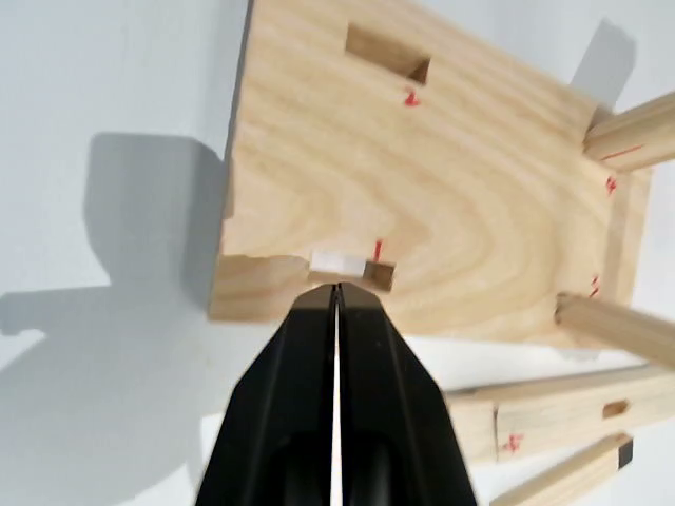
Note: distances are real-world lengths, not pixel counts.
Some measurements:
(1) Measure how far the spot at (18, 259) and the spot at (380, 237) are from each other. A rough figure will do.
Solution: about 12 cm
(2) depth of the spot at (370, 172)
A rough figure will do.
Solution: about 13 cm
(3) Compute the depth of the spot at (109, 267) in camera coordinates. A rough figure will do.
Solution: about 11 cm
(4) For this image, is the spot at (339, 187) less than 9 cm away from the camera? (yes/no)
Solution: no
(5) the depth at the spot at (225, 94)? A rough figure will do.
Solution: about 12 cm
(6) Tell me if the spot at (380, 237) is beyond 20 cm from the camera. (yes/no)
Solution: no
